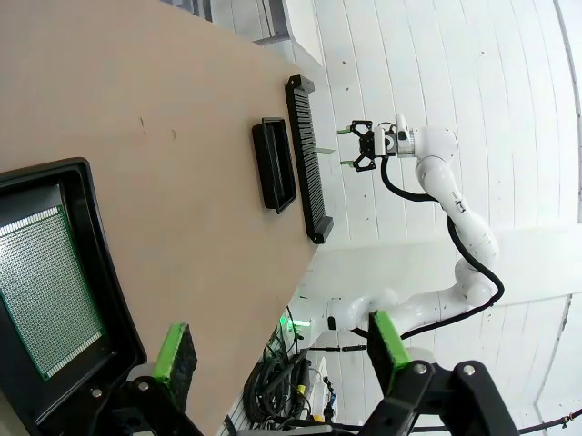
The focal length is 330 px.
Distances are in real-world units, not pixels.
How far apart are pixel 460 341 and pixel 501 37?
7.086 feet

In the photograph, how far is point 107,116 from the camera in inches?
10.71

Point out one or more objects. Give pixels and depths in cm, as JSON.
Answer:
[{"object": "shallow black plastic tray", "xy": [114, 313], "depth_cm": 24.7}]

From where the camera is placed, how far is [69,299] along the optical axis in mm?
221

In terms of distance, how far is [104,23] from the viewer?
0.829ft

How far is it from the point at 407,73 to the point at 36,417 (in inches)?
85.02

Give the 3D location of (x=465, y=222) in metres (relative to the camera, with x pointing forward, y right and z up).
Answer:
(0.806, 0.470, -0.001)

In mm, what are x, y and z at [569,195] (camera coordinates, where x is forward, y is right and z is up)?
(1677, 1917, 185)

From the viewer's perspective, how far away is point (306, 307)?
1119mm

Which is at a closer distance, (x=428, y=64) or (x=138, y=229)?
(x=138, y=229)

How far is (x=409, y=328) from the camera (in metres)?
0.99

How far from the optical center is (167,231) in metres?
0.36

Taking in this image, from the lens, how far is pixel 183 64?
15.56 inches

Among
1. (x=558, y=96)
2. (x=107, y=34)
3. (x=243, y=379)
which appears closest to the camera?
(x=107, y=34)

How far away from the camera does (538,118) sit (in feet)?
5.34

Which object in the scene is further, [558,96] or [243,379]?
[558,96]

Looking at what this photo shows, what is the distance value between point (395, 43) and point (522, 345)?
2.40 meters

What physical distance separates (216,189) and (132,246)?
0.19 meters
